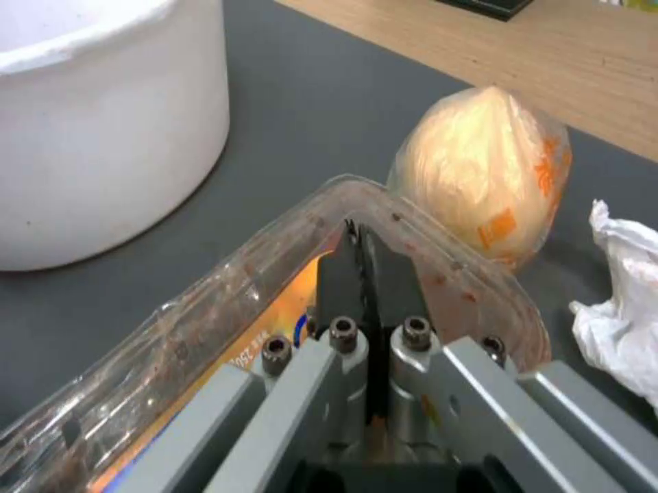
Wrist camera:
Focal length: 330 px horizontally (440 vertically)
Check: the crumpled napkin @ 620,329 nearer than 7 centimetres to camera? Write 1 for yes and 0 for no. 0
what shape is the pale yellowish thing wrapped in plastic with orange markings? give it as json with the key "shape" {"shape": "round"}
What's the depth to the beige ball @ 480,172? 15.1 centimetres
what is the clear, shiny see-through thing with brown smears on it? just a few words a clear plastic tray
Work out which of the spot at pixel 439,52 and the spot at pixel 37,64 is closer to the camera. the spot at pixel 37,64
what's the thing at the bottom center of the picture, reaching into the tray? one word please gripper
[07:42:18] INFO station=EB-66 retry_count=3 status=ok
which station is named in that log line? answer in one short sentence the station is EB-66.
